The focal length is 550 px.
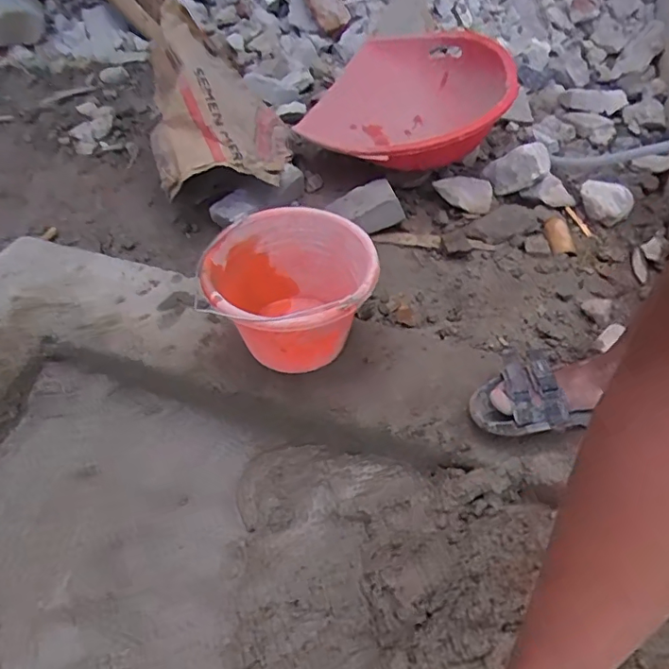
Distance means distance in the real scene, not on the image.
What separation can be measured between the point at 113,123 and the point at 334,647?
47.50 inches

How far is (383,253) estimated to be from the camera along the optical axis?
110.5 centimetres

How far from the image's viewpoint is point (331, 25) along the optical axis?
143.9 cm

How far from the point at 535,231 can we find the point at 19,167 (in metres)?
1.183

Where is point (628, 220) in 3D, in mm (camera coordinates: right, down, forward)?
(616, -238, 1141)

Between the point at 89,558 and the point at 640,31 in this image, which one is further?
the point at 640,31

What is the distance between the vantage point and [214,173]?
103.8 centimetres

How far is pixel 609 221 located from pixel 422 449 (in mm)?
691

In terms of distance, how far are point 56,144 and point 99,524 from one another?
0.971m

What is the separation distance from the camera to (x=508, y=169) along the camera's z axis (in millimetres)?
1150

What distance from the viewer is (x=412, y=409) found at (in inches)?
30.83

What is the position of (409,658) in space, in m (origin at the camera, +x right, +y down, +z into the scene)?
(0.089, 0.383, 0.646)

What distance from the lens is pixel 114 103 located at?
1478 millimetres

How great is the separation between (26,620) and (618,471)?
0.748 metres

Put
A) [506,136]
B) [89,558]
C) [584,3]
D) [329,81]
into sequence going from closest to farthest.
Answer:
[89,558]
[506,136]
[329,81]
[584,3]

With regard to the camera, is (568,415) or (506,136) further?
(506,136)

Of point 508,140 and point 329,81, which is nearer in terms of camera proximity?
point 508,140

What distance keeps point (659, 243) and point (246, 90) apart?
2.937 feet

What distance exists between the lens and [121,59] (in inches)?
60.67

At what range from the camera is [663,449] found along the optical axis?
27.9 cm

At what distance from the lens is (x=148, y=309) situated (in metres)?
0.921

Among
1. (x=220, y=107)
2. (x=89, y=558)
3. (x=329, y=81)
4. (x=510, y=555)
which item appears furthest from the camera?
(x=329, y=81)

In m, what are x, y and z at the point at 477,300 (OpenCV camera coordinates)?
(0.267, -0.064, 1.019)
